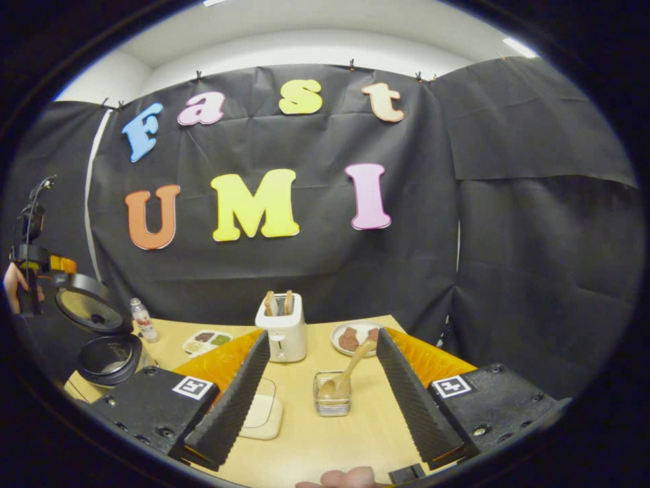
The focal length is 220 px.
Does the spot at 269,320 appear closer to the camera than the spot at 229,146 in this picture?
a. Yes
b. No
a
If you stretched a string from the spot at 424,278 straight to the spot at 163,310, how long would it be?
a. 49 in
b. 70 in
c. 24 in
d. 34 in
a
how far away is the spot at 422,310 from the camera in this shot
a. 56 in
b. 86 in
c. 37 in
c
